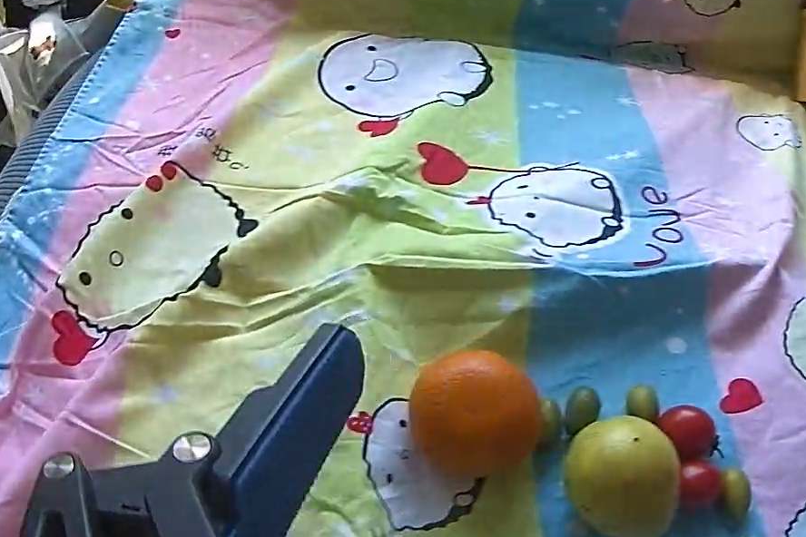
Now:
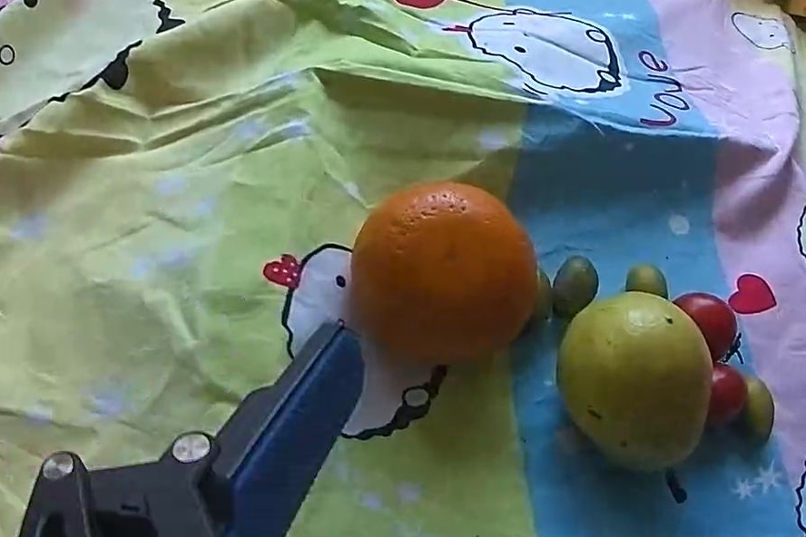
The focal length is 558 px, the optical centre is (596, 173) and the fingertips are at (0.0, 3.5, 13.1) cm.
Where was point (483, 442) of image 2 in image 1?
[513, 530]
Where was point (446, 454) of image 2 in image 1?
out of view
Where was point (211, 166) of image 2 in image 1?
[298, 346]
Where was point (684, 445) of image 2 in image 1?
[659, 528]
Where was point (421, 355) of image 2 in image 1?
[464, 469]
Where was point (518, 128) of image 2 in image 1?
[529, 290]
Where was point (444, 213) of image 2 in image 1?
[466, 378]
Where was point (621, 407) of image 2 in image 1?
[604, 503]
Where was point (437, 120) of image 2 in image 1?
[465, 292]
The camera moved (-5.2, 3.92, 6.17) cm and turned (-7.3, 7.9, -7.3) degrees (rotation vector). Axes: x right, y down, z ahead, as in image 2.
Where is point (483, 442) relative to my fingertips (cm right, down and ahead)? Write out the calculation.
In image 1: (513, 530)
Lens distortion: too large to triangulate
Depth ≈ 17.3 cm
Right of the camera ≈ -3.9 cm
Down from the camera ≈ 9.2 cm
From the fingertips = (right, down, depth) - fingertips = (-3.9, 9.2, 17.3) - (0.0, 3.5, 13.1) = (-3.9, 5.7, 4.2) cm
Is that point where the fingertips would close? no
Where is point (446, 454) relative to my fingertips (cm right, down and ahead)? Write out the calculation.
In image 1: out of view, so can't triangulate
Depth ≈ 16.4 cm
Right of the camera ≈ -5.0 cm
Down from the camera ≈ 9.4 cm
From the fingertips = (right, down, depth) - fingertips = (-5.0, 9.4, 16.4) - (0.0, 3.5, 13.1) = (-5.0, 5.9, 3.3) cm
Is that point where the fingertips would close? no
